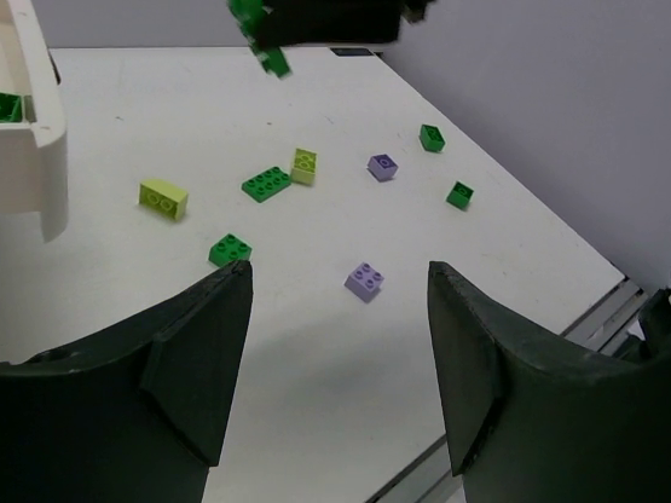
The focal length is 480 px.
Operator: Assuming identical actual sizes, which would cover fewer pixels: the yellow-green lego located at [163, 197] or the dark green lego located at [432, 140]?
Robot: the dark green lego
Operator: A robot must reject the incorrect claim about distance to the camera. Which does it reject: the dark green lego located at [432, 140] is nearer or the yellow-green lego located at [163, 197] is nearer?
Robot: the dark green lego is nearer
Operator: If the dark green lego located at [432, 140] should be pushed toward the yellow-green lego located at [163, 197], do the fingers go on its left or right side in the camera image?
Robot: right
Operator: Is it wrong to say that the dark green lego located at [432, 140] sits left of the yellow-green lego located at [163, 197] from the camera's point of view?
Robot: yes
